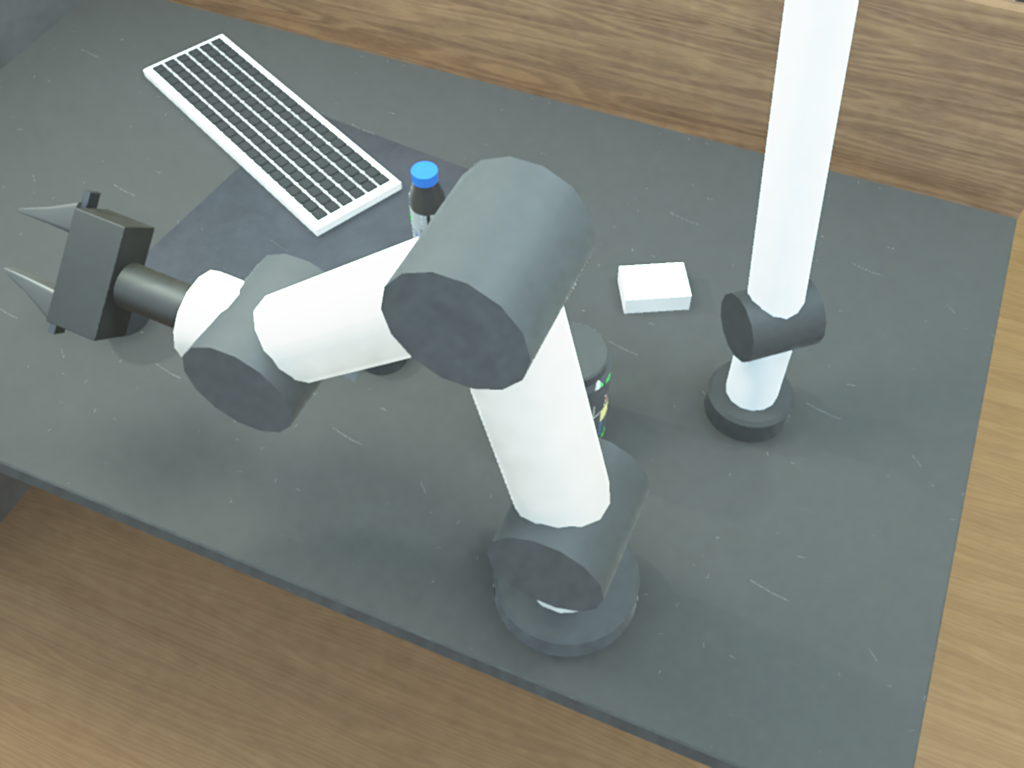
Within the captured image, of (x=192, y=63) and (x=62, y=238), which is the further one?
(x=192, y=63)

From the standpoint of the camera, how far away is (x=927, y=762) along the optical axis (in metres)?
1.509

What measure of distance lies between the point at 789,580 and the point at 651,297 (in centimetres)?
35.8

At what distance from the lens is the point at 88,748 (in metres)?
1.535

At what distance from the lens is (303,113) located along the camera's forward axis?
1.377 meters

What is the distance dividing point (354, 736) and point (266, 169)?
33.27 inches

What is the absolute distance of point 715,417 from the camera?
105.9 cm

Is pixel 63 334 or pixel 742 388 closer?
pixel 742 388

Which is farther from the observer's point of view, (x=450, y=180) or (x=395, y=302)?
(x=450, y=180)

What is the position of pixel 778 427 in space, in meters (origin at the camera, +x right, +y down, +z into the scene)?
(0.274, 0.045, 1.050)

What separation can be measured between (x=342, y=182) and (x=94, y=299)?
490 mm

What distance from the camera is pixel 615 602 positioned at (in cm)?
91.7

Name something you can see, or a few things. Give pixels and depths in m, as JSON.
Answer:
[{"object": "keyboard", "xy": [273, 134], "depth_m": 1.351}]

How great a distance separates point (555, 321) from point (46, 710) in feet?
4.240

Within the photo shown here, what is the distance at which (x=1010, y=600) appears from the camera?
166.5 cm

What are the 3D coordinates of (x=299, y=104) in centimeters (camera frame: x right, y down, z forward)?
(-29.0, -38.1, 138.9)

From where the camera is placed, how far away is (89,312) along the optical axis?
0.866m

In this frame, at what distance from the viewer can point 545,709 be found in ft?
5.130
